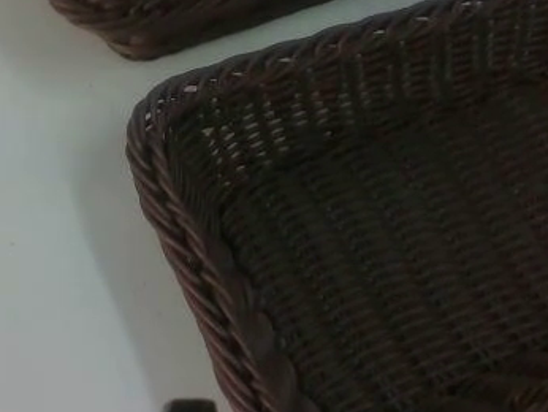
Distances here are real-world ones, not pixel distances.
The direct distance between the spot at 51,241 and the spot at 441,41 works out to 20.0 cm.
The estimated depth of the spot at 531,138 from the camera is 48.1 cm.
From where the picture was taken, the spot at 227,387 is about 35.3 cm away.
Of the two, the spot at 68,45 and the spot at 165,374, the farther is the spot at 68,45.
